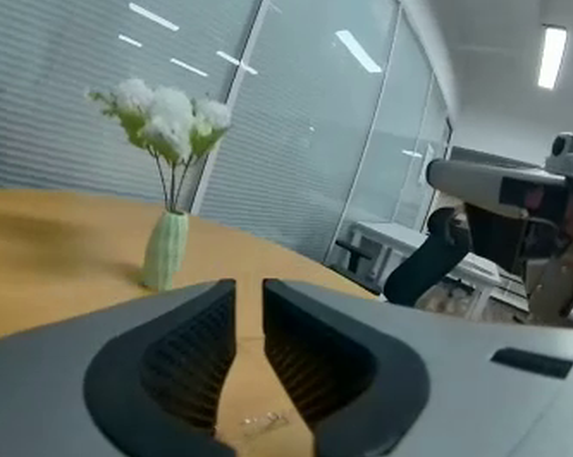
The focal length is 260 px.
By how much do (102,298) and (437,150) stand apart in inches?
148.30

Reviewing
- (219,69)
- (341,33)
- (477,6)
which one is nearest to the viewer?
(219,69)

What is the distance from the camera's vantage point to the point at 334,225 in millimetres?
1703

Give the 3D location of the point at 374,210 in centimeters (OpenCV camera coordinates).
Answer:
(71.6, -12.9, 211.6)

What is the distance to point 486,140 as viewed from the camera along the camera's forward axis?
3.354m

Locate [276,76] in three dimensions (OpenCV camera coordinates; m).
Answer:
(-0.029, -0.570, 0.867)

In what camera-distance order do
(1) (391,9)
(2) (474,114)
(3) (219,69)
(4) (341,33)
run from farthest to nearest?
(2) (474,114), (1) (391,9), (4) (341,33), (3) (219,69)

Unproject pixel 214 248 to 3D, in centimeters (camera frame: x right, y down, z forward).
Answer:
(-16.9, 5.1, 61.3)

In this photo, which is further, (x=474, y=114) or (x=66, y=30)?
(x=474, y=114)

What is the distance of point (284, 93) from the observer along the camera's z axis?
936 millimetres

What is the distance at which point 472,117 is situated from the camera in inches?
133.95

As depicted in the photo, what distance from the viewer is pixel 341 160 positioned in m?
1.440

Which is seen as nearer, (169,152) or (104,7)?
(169,152)

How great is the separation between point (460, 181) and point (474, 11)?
11.651 ft

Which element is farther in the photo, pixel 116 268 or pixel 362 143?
pixel 362 143

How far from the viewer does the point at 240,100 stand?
810mm

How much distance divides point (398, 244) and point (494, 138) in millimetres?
3231

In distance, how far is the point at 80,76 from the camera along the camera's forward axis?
0.449 m

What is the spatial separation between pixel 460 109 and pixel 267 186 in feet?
13.216

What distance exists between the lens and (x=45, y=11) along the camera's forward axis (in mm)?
307

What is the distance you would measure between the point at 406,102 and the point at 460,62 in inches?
80.45

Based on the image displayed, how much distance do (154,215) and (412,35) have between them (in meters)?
2.146

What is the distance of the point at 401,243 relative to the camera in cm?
162.2
